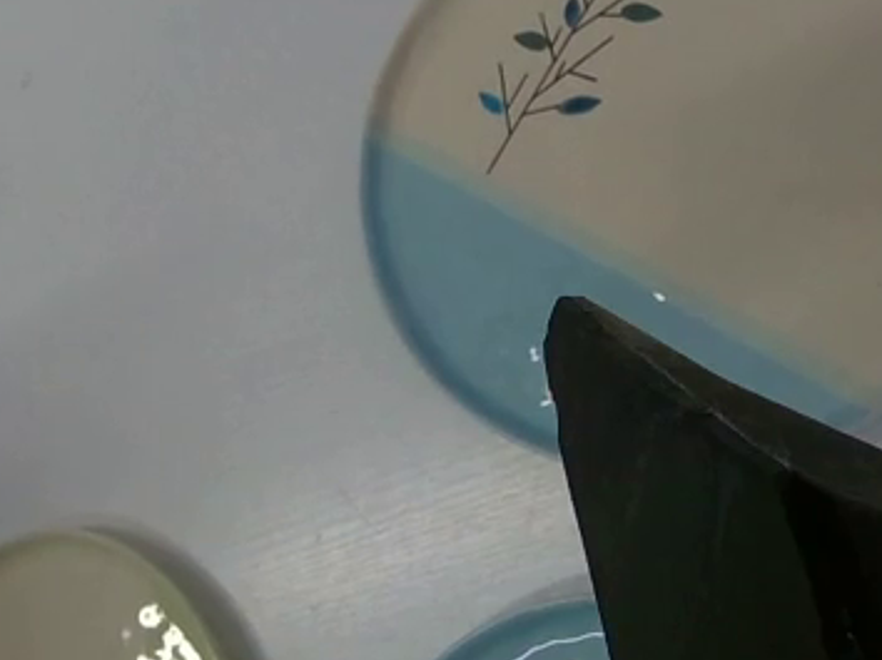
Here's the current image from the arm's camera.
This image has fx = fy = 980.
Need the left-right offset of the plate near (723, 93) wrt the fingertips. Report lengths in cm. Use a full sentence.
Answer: Compared with the fingertips, the plate near (723, 93) sits off to the side by 13.7 centimetres right.
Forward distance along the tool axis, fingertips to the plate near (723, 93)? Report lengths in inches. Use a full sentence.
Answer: The axial distance from the jaws to the plate near (723, 93) is 5.5 inches.
